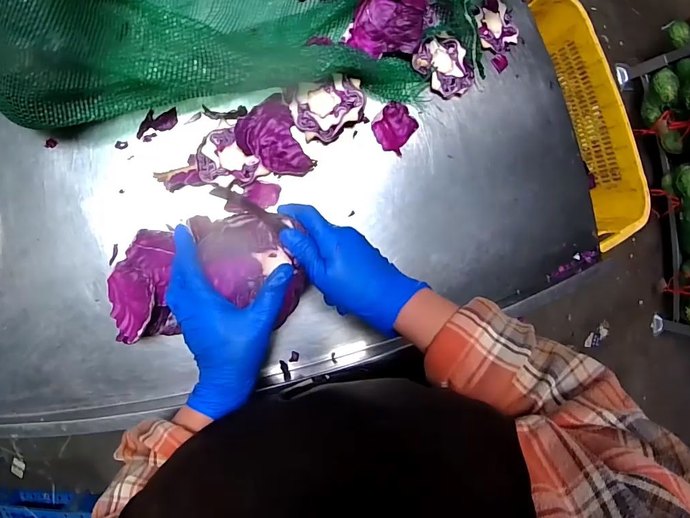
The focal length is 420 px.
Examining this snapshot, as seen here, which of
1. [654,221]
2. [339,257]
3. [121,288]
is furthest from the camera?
[654,221]

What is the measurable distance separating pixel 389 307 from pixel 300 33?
323mm

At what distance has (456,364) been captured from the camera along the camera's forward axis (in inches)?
13.23

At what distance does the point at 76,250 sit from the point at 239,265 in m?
0.239

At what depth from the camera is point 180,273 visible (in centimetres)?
35.6

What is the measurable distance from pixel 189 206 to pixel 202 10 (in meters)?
0.230

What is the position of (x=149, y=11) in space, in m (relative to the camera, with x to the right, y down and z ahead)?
(-0.200, -0.261, 0.349)

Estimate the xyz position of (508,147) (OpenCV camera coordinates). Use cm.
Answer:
(22.4, -14.2, 51.9)

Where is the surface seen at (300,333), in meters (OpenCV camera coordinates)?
(-0.052, 0.090, 0.497)

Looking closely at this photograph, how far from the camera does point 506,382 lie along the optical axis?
0.314 m

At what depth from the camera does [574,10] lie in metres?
0.767

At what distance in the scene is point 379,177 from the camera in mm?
486

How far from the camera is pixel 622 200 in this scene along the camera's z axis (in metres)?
0.862

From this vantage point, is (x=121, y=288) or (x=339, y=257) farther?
(x=121, y=288)

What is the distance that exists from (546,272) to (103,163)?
1.959 ft

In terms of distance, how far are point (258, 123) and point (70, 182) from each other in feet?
0.802

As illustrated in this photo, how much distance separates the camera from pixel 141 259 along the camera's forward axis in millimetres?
427

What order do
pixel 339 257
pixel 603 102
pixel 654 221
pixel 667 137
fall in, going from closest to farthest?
pixel 339 257 < pixel 603 102 < pixel 667 137 < pixel 654 221

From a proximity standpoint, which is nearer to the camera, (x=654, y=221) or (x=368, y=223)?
(x=368, y=223)

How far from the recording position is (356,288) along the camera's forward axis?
1.190ft

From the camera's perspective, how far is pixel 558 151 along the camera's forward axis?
0.535m

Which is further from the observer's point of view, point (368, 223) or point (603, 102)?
point (603, 102)

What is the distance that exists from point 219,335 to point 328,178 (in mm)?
227
